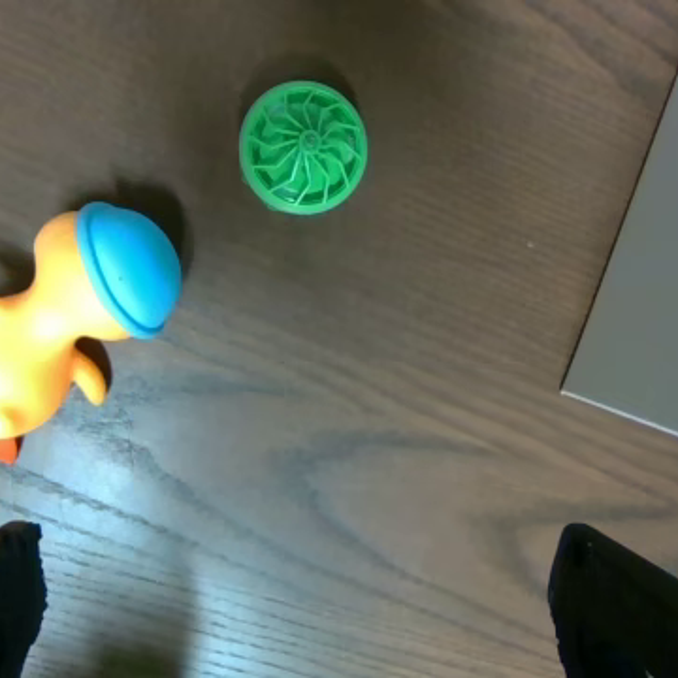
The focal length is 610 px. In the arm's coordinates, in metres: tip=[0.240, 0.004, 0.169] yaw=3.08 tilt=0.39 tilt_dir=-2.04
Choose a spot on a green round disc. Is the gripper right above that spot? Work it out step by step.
Green round disc: pixel (304, 145)
Where the gripper would land: (220, 375)
Offset right in the image ≈ 0.031 m
Offset up in the image ≈ 0.095 m
Image right, in the arm's axes = (cos(yaw), sin(yaw)) = (cos(3.08), sin(3.08)) = (-0.998, 0.062)
Image up, in the arm's axes = (-sin(yaw), cos(yaw)) = (-0.062, -0.998)
Move = offset right · image right + offset up · image up = 0.031 · (-0.998, 0.062) + 0.095 · (-0.062, -0.998) = (-0.037, -0.093) m
Goal = tip + move = (0.240, 0.004) + (-0.037, -0.093) = (0.203, -0.089) m
Length of the move = √((-0.037)² + (-0.093)²) = 0.100 m
Lined up (within 0.02 m)? 0.100 ≥ 0.02, so no
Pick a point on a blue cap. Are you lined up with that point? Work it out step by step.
Blue cap: pixel (132, 270)
Where the gripper would land: (220, 375)
Offset right in the image ≈ -0.034 m
Offset up in the image ≈ 0.046 m
Image right, in the arm's axes = (cos(yaw), sin(yaw)) = (cos(3.08), sin(3.08)) = (-0.998, 0.062)
Image up, in the arm's axes = (-sin(yaw), cos(yaw)) = (-0.062, -0.998)
Move = offset right · image right + offset up · image up = -0.034 · (-0.998, 0.062) + 0.046 · (-0.062, -0.998) = (0.031, -0.048) m
Goal = tip + move = (0.240, 0.004) + (0.031, -0.048) = (0.271, -0.044) m
Length of the move = √(0.031² + (-0.048)²) = 0.057 m
Lined up (within 0.02 m)? 0.057 ≥ 0.02, so no
